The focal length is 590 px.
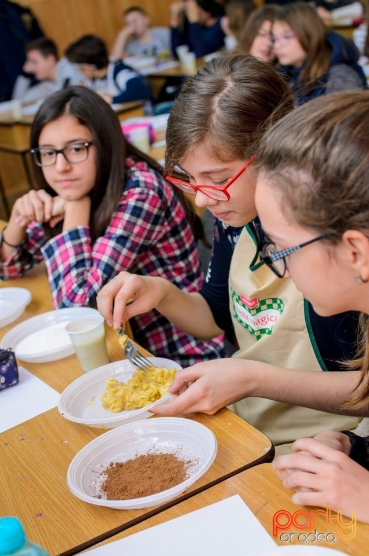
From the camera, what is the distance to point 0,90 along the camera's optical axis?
653cm

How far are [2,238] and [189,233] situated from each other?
0.70m

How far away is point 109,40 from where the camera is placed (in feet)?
26.2

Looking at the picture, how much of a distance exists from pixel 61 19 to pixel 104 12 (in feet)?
2.40

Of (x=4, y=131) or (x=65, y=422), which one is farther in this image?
(x=4, y=131)

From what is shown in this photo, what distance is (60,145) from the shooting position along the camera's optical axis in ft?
5.99

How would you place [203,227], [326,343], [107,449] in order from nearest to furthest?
[107,449]
[326,343]
[203,227]

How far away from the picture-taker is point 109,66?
17.8 feet

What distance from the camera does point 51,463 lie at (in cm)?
110

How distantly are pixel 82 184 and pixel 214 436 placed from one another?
1082 millimetres

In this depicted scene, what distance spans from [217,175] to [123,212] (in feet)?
1.98

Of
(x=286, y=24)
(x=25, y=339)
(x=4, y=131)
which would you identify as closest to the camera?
(x=25, y=339)

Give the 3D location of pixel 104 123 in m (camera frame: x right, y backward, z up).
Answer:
(-0.25, -1.84, 0.49)

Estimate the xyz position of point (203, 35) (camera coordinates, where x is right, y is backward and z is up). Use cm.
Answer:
(24, -719, 298)

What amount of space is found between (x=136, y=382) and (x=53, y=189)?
40.9 inches

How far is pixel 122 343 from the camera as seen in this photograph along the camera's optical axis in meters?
1.35

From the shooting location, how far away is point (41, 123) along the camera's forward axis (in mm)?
1851

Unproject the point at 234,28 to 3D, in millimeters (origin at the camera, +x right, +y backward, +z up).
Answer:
(485, -5664, 2413)

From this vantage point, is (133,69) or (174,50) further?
(174,50)

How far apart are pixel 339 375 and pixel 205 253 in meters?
1.33

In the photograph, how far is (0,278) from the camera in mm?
2070

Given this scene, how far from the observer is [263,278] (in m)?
1.37

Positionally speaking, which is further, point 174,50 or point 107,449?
point 174,50
